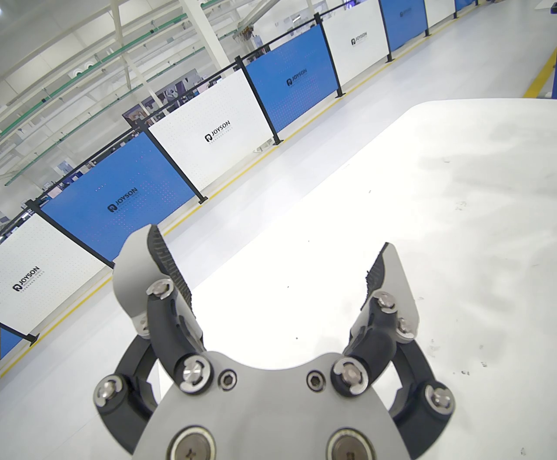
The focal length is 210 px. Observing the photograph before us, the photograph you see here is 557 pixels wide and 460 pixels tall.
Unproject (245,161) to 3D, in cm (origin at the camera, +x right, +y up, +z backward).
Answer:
(-35.8, 102.6, -290.8)

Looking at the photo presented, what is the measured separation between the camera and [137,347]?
8.2 centimetres

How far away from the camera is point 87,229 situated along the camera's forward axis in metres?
2.244

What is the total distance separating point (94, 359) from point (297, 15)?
6211 mm

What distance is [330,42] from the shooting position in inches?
112.25

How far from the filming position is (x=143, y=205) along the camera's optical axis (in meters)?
2.438

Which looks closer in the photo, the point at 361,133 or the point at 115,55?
the point at 361,133

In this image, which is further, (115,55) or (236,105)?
(115,55)

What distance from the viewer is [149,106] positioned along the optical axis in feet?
11.995

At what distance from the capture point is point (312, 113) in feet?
10.212

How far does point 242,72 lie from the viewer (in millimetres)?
2435

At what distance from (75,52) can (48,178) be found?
2.150 metres

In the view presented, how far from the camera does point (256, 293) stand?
0.402 meters

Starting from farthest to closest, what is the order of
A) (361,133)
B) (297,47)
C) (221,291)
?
(297,47)
(361,133)
(221,291)

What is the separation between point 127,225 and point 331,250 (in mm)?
2739

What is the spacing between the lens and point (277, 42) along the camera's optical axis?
266.6 cm

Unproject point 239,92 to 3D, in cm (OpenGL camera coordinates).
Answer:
(-38.3, 173.9, -249.4)

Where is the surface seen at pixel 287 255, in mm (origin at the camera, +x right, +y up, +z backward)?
(36, -44, -434)

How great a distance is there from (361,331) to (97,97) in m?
5.120

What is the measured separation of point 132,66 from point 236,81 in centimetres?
236.6

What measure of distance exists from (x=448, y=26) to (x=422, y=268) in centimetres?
584.1

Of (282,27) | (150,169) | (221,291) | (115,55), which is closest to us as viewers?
(221,291)

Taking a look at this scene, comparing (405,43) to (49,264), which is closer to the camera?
(49,264)
